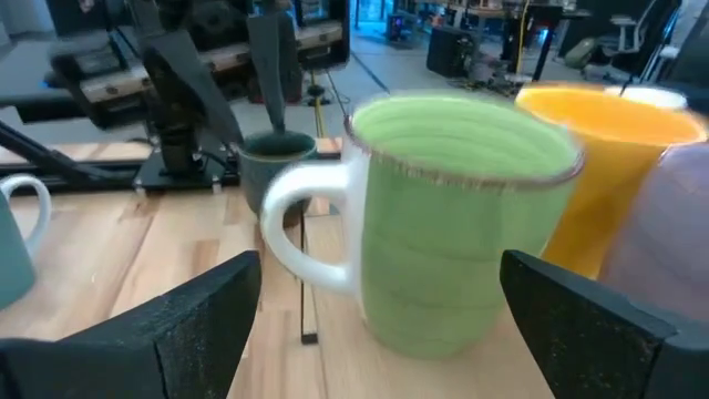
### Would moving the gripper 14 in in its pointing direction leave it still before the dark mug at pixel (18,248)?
No.

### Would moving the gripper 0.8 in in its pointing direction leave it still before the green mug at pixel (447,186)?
No.

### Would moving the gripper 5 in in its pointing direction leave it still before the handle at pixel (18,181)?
Yes.

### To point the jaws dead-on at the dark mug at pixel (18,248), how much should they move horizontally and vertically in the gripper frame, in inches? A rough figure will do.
left 13 and down 4

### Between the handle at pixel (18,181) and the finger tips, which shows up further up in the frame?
The handle at pixel (18,181).

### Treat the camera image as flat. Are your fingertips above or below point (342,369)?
Above.

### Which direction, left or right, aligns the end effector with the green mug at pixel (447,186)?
right

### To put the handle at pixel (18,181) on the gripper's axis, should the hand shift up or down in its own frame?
down

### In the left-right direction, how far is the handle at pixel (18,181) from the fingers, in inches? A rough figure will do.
left 13

